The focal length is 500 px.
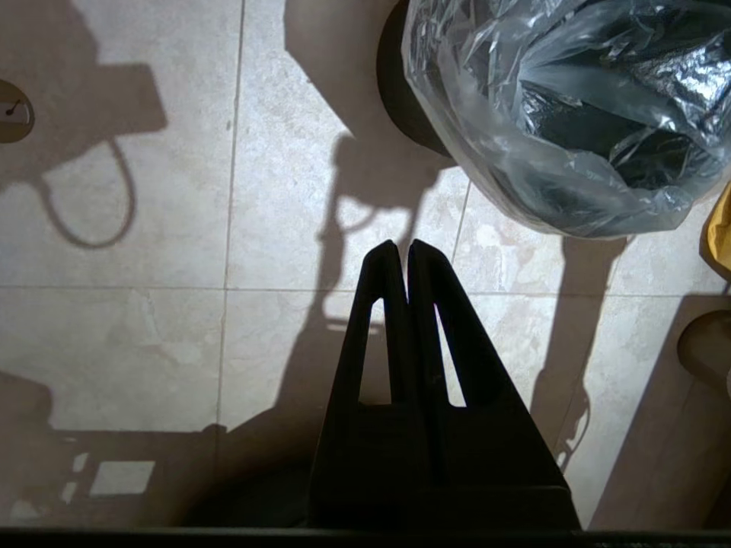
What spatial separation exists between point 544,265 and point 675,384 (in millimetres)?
461

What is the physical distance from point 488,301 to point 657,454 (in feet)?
2.04

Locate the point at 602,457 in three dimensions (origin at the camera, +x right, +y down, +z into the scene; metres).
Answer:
(0.467, 0.364, 0.979)

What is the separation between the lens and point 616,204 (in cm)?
34.0

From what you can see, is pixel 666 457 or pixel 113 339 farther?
pixel 666 457

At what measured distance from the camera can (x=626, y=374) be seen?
91.0 centimetres

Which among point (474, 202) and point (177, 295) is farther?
point (474, 202)

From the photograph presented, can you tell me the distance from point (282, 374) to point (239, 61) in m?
0.40

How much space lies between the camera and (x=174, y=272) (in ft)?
1.89

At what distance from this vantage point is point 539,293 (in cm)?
77.2

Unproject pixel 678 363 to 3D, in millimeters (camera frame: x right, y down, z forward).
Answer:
(595, 172, 949)

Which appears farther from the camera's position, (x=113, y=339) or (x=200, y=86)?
(x=113, y=339)

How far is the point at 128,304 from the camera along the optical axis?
569 millimetres

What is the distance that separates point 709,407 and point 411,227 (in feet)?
2.73

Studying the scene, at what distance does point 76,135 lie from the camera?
49.3cm

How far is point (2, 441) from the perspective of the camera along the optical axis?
57.8cm

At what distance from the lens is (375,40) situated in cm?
56.2

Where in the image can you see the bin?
(397, 92)
